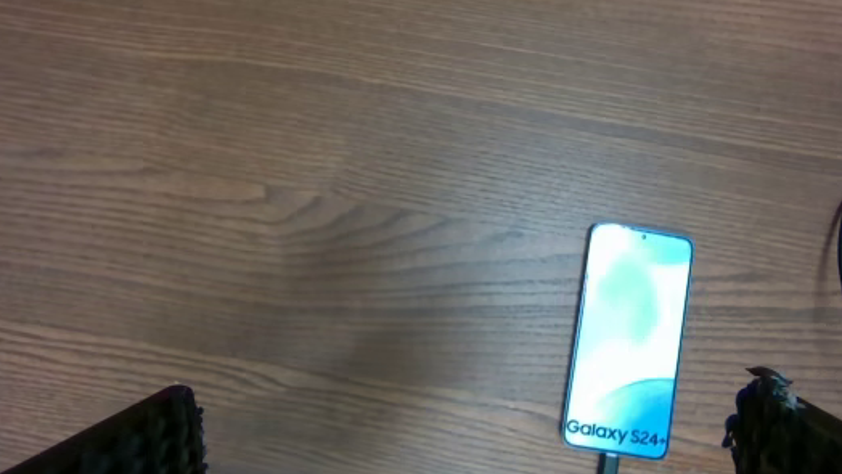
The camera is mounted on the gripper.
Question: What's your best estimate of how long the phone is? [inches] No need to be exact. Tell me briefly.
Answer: I make the phone about 6 inches.

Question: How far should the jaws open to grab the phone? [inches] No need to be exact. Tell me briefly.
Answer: 3 inches, roughly.

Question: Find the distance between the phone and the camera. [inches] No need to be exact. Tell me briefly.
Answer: Maybe 14 inches.

